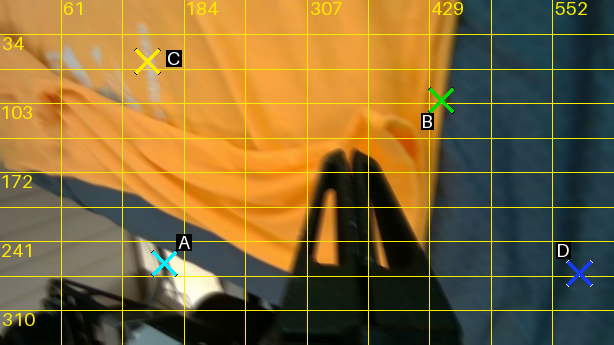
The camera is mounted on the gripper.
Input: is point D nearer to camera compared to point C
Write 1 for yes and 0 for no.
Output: 1
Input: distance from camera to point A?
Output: around 146.2 cm
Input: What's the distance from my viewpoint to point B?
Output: around 15.2 cm
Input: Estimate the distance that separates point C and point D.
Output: around 31.1 cm
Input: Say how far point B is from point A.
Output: around 152.4 cm
